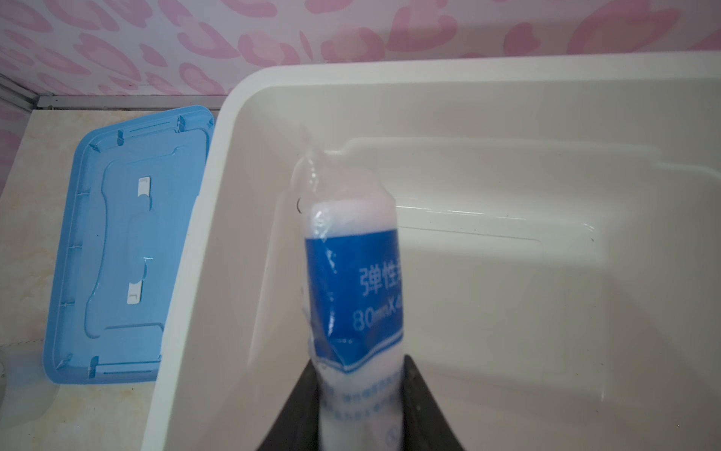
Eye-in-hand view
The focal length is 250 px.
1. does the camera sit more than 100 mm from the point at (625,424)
yes
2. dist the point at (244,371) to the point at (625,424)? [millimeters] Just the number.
309
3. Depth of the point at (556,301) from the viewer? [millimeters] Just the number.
248
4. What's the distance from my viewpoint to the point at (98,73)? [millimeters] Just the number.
395
